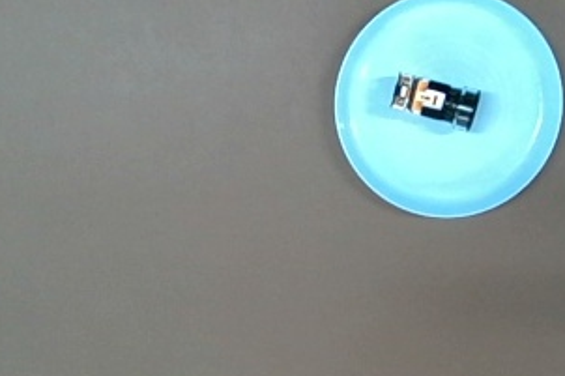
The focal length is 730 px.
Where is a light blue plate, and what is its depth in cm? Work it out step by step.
Location: (455, 36)
Opposite edges: (335, 103), (562, 103)
Size in pixels = 562 - 335 = 227 px
Physical size ~ 18.6 cm
Distance from the camera = focal length * physical size / size in pixels = 730 * 18.6 / 227 = 59.8 cm
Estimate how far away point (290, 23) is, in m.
0.61
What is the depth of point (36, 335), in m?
0.66
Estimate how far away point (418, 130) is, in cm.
61.1
